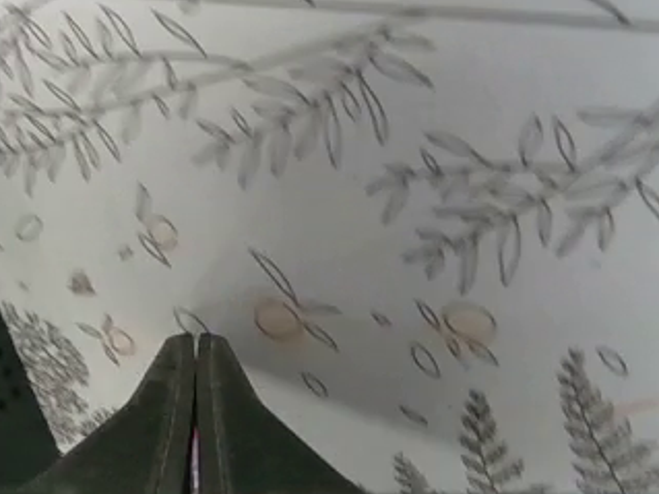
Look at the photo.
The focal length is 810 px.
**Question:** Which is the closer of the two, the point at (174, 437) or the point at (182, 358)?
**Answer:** the point at (174, 437)

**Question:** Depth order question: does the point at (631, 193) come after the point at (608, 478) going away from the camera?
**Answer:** no

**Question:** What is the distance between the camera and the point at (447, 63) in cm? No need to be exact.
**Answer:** 12 centimetres

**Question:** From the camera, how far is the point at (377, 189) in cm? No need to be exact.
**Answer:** 13 centimetres

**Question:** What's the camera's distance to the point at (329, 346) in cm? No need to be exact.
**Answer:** 15 centimetres

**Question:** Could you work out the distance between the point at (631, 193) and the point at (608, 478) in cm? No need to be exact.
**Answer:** 5 centimetres

